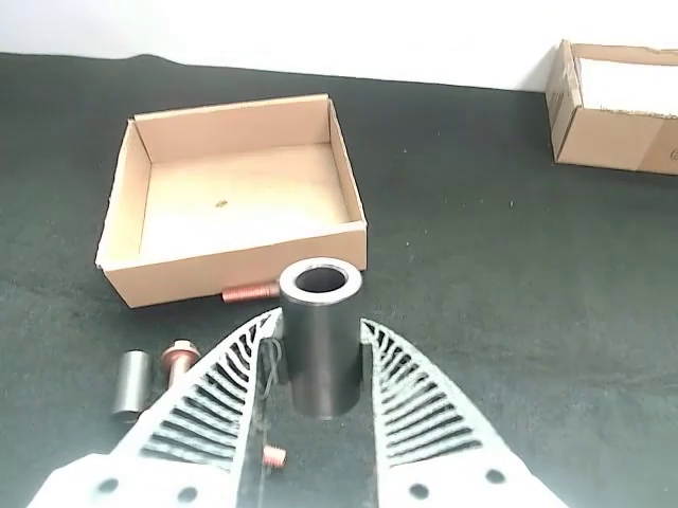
What distance is the spot at (201, 342) from the camera at (cm)? Reply in plain English.
The distance from the camera to the spot at (201, 342) is 29.3 centimeters.

Depth of the dark sleeve at (320, 343) from the viewer (cm)? Reply in plain English.
The distance between the lens and the dark sleeve at (320, 343) is 11.0 centimeters.

What's the range from the camera to the spot at (63, 88) (cm)? Reply in plain English.
The picture puts the spot at (63, 88) at a depth of 49.2 centimeters.

Tell me whether the spot at (600, 111) is closer to the camera than the spot at (292, 54). Reply YES or NO.
YES.

